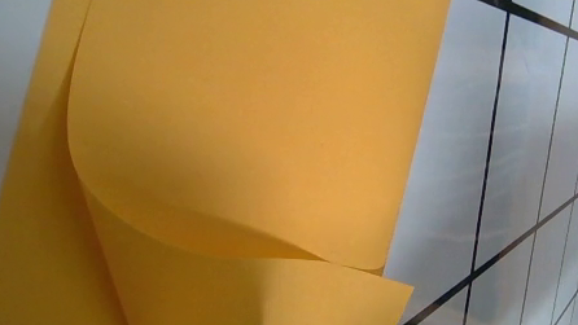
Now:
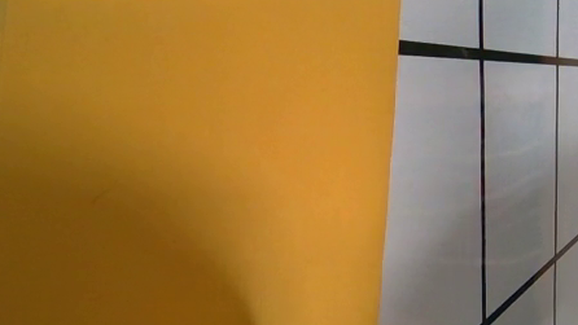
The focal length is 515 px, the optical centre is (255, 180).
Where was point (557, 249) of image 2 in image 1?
[539, 218]
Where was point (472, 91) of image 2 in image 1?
[496, 42]
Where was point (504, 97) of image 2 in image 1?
[521, 56]
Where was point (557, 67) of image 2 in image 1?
[568, 39]
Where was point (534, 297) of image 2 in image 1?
[514, 260]
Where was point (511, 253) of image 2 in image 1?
[503, 213]
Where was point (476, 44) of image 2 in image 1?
out of view
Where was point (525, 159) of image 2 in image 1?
[528, 124]
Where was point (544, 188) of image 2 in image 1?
[539, 156]
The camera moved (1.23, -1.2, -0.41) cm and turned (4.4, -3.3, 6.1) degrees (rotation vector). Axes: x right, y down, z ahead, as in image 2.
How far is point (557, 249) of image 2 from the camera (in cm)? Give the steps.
Same point in image 1: (539, 218)
Lens distortion: small
Corrected for the turn = (539, 218) rotated by (-4.4, 3.3, -6.1) degrees = (586, 227)
Disparity in x = 586 - 557 = 29 px
Pixels from centre = 586 - 255 = 331 px
Depth = (focal length * move right - pixels from centre * move ahead) / disparity = (515 * 1.23 - 331 * (-0.41)) / 29 = (633.45 - (-135.71)) / 29 = 769.16 / 29 = 26.5 cm
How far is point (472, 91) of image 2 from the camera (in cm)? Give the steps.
Same point in image 1: (496, 42)
Lens distortion: small
Corrected for the turn = (496, 42) rotated by (-4.4, 3.3, -6.1) degrees = (514, 54)
Disparity in x = 514 - 472 = 42 px
Pixels from centre = 514 - 255 = 259 px
Depth = (focal length * move right - pixels from centre * move ahead) / disparity = (515 * 1.23 - 259 * (-0.41)) / 42 = (633.45 - (-106.19)) / 42 = 739.64 / 42 = 17.6 cm
